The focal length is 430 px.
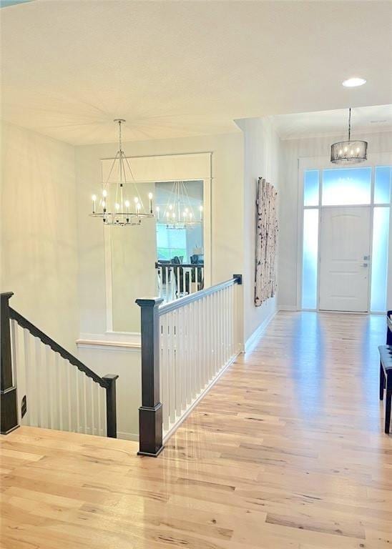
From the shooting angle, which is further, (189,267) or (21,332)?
(189,267)

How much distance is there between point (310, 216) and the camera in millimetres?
8141

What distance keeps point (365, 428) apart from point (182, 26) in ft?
9.51

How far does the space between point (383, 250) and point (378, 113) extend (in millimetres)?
2412

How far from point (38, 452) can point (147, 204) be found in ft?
16.2

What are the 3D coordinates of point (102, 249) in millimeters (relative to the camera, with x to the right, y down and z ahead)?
(-1213, -321, 5555)

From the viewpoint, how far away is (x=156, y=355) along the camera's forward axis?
2.74 m

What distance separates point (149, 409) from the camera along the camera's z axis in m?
2.71

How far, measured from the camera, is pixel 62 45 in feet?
8.55

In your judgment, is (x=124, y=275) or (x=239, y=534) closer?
(x=239, y=534)

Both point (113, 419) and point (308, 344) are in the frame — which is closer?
point (113, 419)

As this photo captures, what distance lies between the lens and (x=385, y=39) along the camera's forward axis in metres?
2.52

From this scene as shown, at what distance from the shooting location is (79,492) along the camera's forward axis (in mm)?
2297

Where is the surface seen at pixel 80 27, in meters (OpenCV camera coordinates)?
(-0.64, -1.37, 2.38)

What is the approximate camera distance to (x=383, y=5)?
2154 millimetres

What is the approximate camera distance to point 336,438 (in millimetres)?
2943

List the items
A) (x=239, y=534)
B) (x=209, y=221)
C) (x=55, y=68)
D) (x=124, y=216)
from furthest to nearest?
(x=124, y=216), (x=209, y=221), (x=55, y=68), (x=239, y=534)

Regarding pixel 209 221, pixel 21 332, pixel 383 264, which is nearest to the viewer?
pixel 21 332

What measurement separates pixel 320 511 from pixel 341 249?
6370 millimetres

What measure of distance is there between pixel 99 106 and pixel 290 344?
3.69m

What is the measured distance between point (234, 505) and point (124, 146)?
435 cm

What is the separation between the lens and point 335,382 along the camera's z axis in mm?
4102

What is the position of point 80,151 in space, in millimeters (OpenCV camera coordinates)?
(-1492, -1594, 5523)
